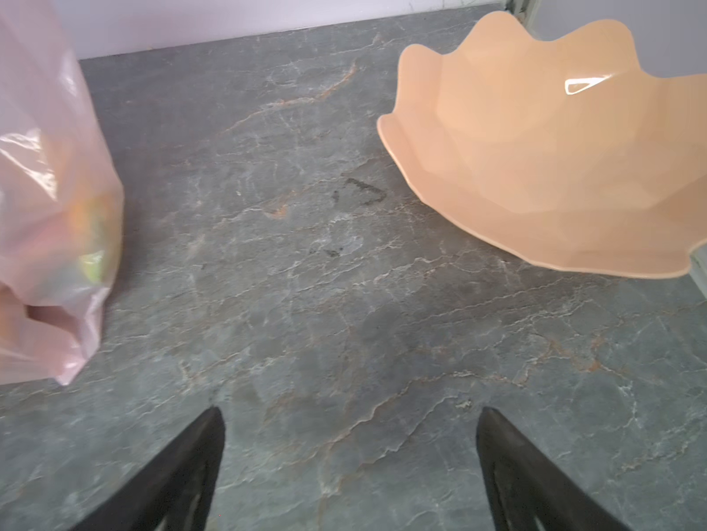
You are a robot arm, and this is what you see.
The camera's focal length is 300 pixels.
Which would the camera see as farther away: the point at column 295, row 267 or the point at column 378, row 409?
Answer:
The point at column 295, row 267.
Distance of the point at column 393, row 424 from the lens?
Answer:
7.5in.
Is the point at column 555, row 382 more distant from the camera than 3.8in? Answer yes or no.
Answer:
Yes.
